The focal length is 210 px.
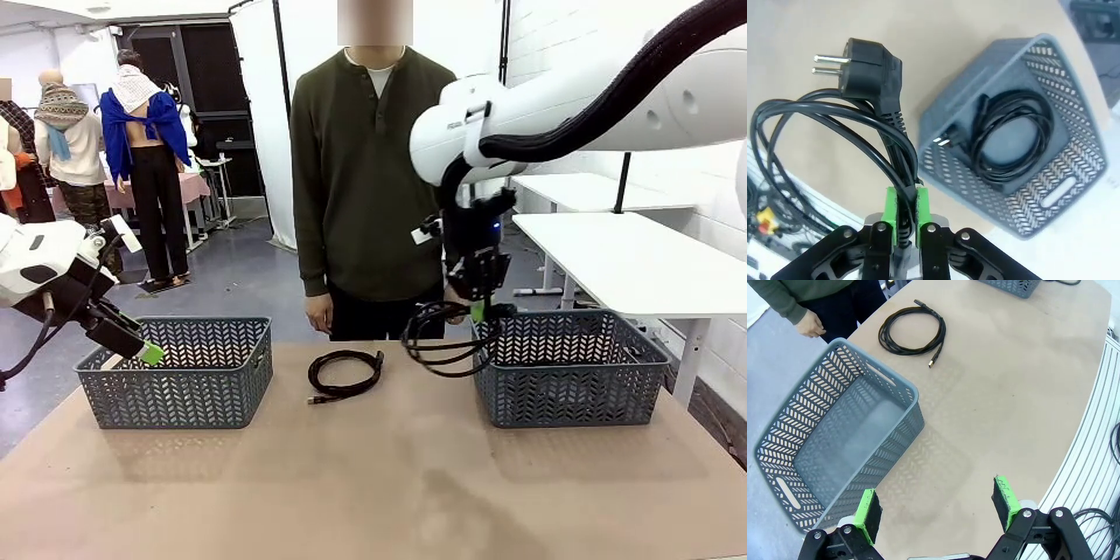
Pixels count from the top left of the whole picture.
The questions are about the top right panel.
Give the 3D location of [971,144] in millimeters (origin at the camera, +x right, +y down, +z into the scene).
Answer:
(65, -1, 367)

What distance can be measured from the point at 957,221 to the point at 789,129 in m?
0.416

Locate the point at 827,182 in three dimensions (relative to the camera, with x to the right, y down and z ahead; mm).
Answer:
(-217, 74, 389)

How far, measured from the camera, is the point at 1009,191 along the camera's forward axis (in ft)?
1.483

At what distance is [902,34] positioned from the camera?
0.278 metres

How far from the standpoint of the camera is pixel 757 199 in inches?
22.16

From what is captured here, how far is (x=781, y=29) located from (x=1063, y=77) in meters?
0.427

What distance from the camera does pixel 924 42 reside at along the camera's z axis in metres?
0.289

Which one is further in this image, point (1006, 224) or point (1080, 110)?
point (1006, 224)

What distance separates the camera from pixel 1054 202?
0.363 m

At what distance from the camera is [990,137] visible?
1.245 ft

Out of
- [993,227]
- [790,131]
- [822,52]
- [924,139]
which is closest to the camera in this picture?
[924,139]

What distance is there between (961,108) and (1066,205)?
297mm

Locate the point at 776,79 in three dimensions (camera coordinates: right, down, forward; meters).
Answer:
(-0.270, -0.113, 0.276)

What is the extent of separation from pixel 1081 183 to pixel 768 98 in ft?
1.980

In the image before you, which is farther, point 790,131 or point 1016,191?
point 1016,191

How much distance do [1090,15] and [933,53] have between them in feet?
4.805

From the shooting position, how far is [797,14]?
23.3 cm

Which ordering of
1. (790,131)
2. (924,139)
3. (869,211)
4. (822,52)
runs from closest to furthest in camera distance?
(924,139) < (822,52) < (790,131) < (869,211)

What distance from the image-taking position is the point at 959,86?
27.8 centimetres

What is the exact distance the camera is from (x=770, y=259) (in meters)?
0.727

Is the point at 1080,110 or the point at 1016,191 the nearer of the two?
the point at 1080,110

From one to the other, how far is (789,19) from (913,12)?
20.0 centimetres
